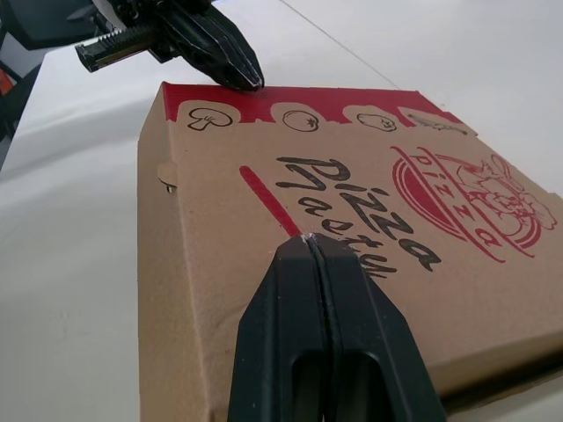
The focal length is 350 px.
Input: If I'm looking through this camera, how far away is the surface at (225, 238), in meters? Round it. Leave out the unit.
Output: 0.11
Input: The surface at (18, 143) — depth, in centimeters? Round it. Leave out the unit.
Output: 36
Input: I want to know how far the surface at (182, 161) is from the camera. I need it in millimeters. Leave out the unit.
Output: 142
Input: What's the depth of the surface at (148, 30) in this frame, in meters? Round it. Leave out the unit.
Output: 0.20
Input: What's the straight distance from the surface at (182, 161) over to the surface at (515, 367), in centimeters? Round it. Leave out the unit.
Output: 14
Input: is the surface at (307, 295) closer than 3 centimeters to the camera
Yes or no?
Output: No
